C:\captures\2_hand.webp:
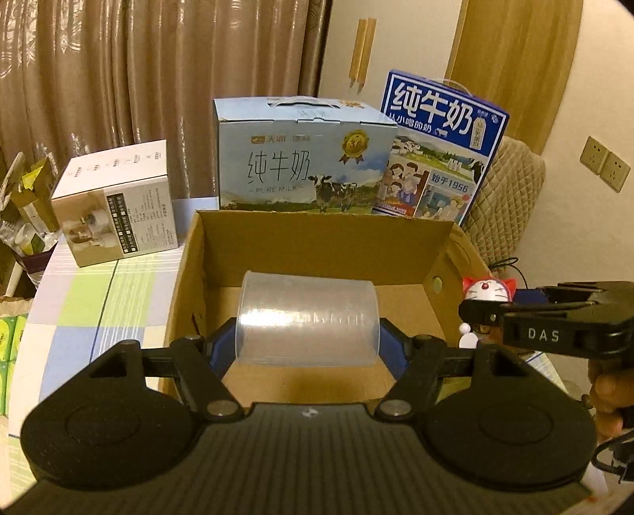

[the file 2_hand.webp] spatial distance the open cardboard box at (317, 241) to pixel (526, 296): 24 cm
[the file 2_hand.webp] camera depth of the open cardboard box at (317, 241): 35 cm
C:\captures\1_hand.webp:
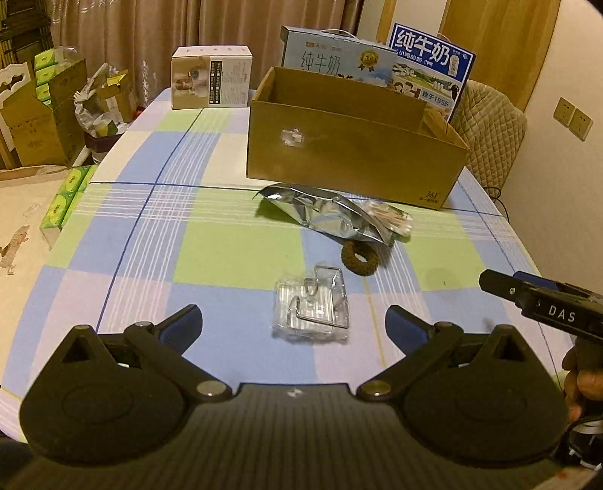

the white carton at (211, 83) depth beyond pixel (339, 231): 20 cm
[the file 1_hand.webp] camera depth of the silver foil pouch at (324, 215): 34 cm
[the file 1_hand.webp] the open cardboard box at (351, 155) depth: 38 cm
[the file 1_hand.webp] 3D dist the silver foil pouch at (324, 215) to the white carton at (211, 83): 43 cm
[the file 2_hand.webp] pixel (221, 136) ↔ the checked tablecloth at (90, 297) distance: 29 cm
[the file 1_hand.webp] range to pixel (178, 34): 110 cm
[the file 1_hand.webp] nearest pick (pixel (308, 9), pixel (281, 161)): Pixel (281, 161)
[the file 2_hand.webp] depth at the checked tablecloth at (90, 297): 33 cm
